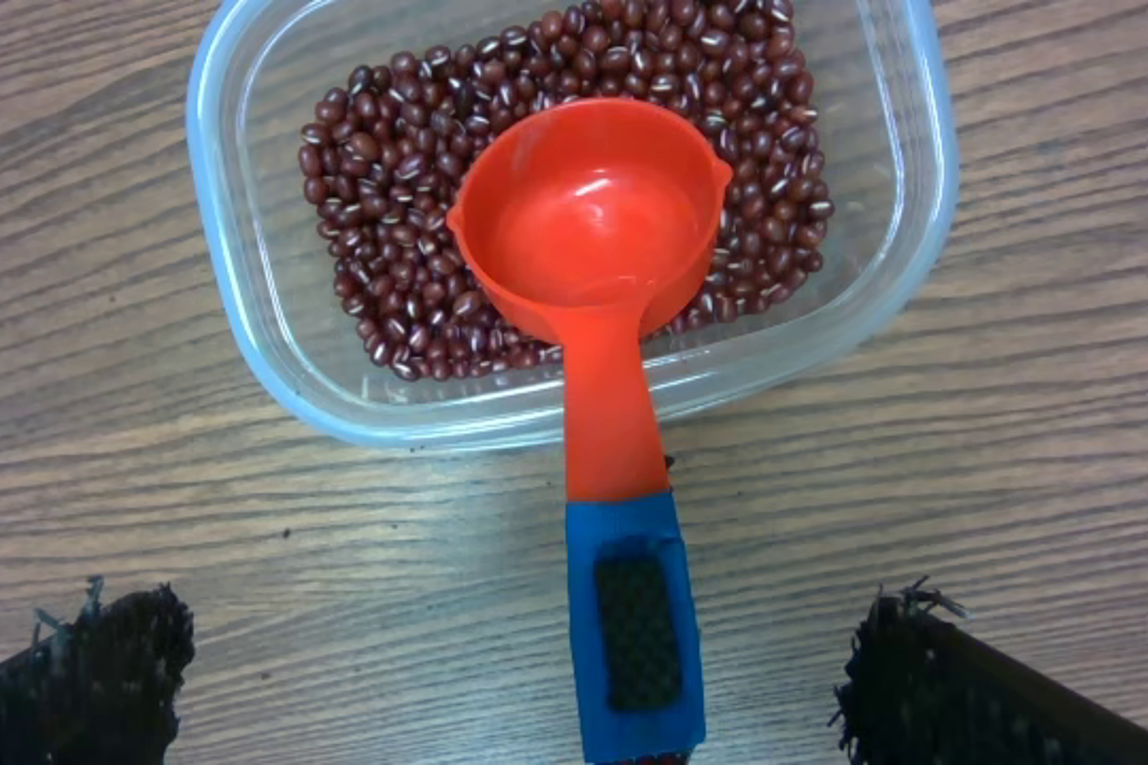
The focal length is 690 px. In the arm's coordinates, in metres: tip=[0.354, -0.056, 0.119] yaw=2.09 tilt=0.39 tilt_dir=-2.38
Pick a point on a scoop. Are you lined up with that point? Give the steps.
Scoop: at (587, 209)
Going straight down, the gripper lands at: (548, 547)
Gap right in the picture ≈ 0.006 m
Gap up in the picture ≈ 0.075 m
Picture right, in the arm's axes = (cos(yaw), sin(yaw)) = (cos(2.09), sin(2.09)) = (-0.496, 0.868)
Picture up, in the arm's axes = (-sin(yaw), cos(yaw)) = (-0.868, -0.496)
Move = gap right · picture right + gap up · picture up = 0.006 · (-0.496, 0.868) + 0.075 · (-0.868, -0.496) = (-0.068, -0.032) m
Target = tip + move = (0.354, -0.056) + (-0.068, -0.032) = (0.286, -0.088) m
Distance to move = √((-0.068)² + (-0.032)²) = 0.075 m
Lined up (within 0.02 m)? 0.075 ≥ 0.02, so no
